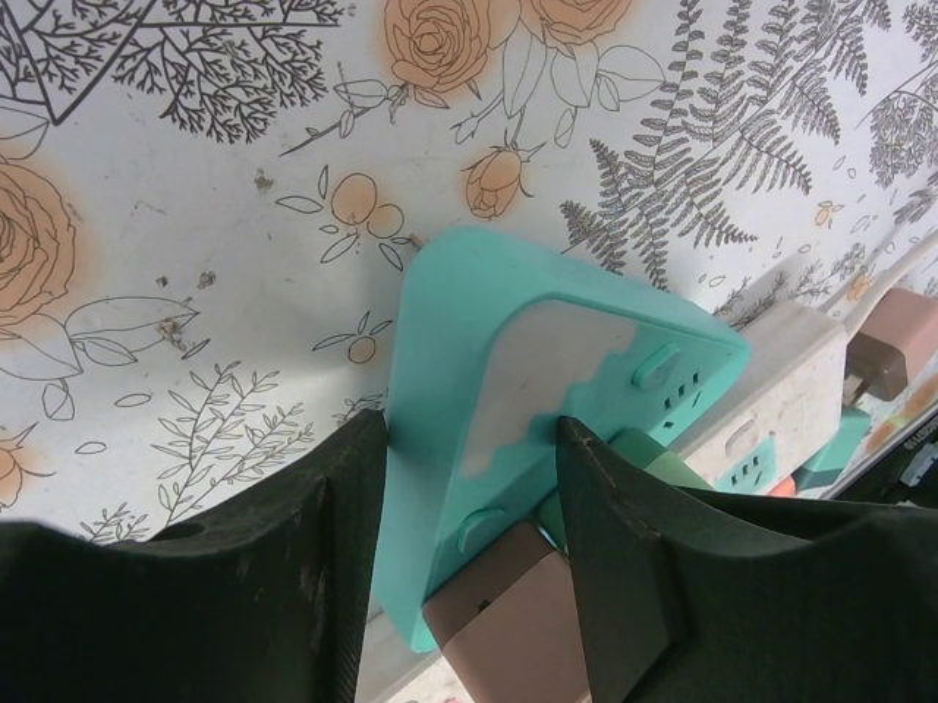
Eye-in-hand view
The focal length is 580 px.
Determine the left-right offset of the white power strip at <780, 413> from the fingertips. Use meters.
right by 0.128 m
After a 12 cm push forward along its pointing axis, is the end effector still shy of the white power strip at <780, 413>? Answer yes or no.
no
